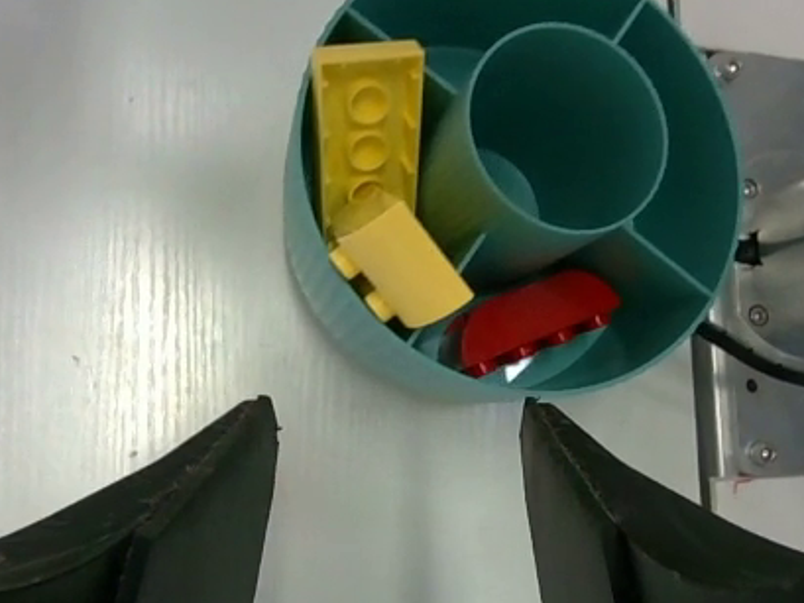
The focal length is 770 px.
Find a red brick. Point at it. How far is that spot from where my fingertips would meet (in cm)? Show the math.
Where the fingertips would meet: at (395, 421), depth ≈ 14.9 cm
Red brick: at (537, 317), depth ≈ 26.7 cm
Forward = object depth - fingertip depth = 26.7 - 14.9 = 11.8 cm
Right of the fingertips ≈ 4.4 cm
Down from the fingertips ≈ -2.1 cm
Distance = sqrt(forward^2 + right^2 + down^2) = sqrt(11.8^2 + 4.4^2 + (-2.1)^2) = 12.8 cm
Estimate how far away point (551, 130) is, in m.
0.275
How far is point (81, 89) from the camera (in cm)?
29.7
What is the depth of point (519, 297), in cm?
26.7
